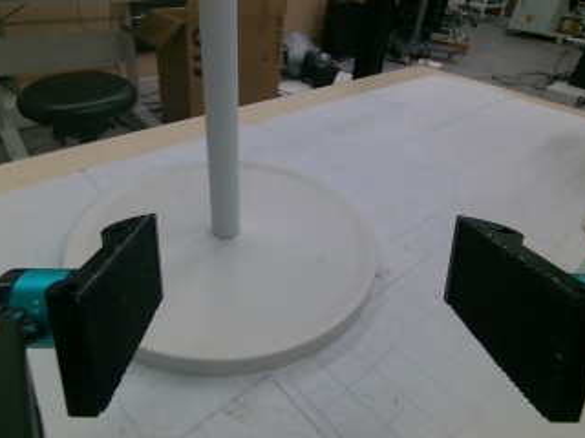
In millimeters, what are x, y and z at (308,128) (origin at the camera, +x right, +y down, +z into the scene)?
(18, -107, 472)

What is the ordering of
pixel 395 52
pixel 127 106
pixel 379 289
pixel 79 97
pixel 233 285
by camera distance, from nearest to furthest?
pixel 233 285, pixel 379 289, pixel 79 97, pixel 127 106, pixel 395 52

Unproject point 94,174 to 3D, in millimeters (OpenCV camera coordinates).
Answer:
(-178, -40, 342)

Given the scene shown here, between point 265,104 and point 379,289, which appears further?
point 265,104

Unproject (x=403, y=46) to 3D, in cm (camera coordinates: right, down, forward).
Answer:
(85.1, -133.9, 311.7)

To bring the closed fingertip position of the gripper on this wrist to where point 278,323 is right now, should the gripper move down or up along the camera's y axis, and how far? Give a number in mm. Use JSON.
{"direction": "down", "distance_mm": 50}

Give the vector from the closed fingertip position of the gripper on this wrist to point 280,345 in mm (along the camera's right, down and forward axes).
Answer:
(-9, 58, 89)

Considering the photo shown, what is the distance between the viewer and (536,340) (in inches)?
3.04

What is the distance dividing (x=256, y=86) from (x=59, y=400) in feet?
5.386

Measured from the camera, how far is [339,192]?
33.2cm

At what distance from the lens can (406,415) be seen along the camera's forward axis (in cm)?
19.0

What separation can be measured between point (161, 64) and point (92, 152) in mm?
1530

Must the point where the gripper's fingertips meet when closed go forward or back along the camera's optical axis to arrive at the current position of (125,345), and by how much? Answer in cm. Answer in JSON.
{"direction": "back", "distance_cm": 3.3}

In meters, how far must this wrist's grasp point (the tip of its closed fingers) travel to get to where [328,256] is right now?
0.153

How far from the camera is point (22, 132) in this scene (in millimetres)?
1695

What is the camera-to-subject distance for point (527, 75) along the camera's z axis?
2915mm

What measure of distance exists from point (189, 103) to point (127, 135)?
1.314 meters

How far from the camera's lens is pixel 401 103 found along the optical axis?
1.894 ft

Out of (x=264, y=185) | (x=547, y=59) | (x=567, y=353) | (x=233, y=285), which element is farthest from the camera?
(x=547, y=59)

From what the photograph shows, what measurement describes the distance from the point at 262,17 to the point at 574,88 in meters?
1.660

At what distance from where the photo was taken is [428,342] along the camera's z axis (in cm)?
22.9

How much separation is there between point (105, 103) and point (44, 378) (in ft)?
3.238

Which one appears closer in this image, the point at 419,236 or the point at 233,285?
the point at 233,285

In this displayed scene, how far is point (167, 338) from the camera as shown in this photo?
0.196 m

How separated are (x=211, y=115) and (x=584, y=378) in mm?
198

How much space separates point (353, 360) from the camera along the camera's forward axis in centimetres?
21.2

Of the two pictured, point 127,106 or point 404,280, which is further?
point 127,106
